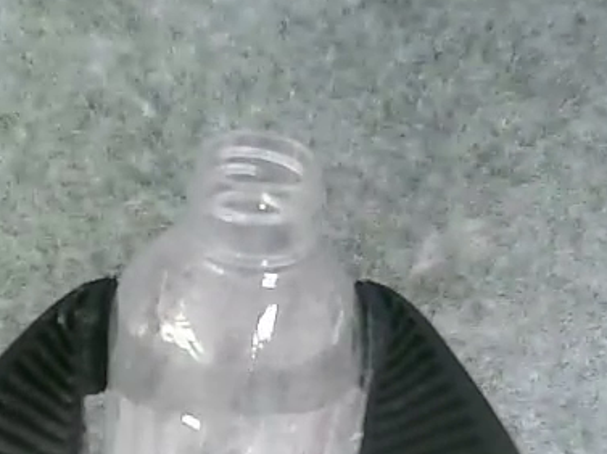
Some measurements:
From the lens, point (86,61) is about 16.1 cm away.
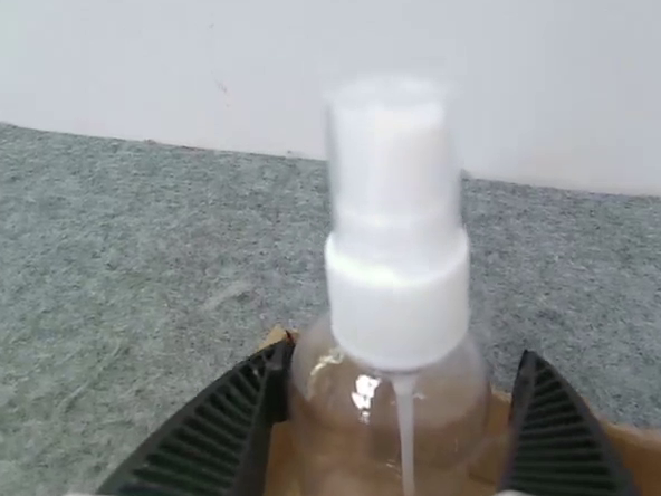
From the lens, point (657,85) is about 24.4 cm away.
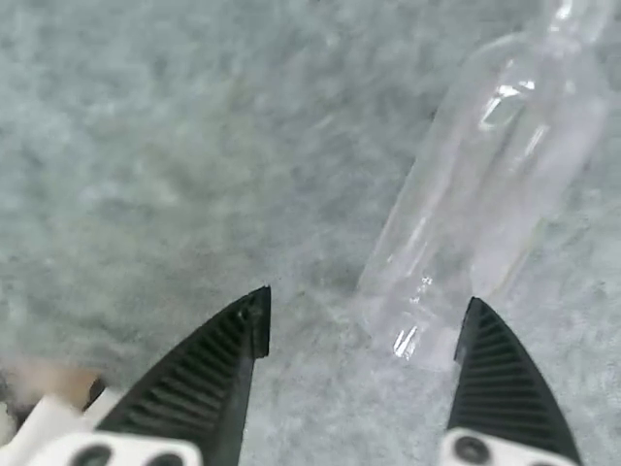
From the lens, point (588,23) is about 13.5 cm away.
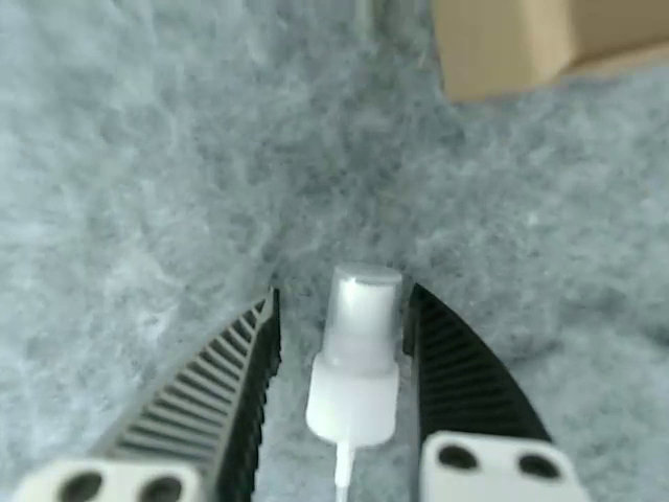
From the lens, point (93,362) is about 13.1 cm away.
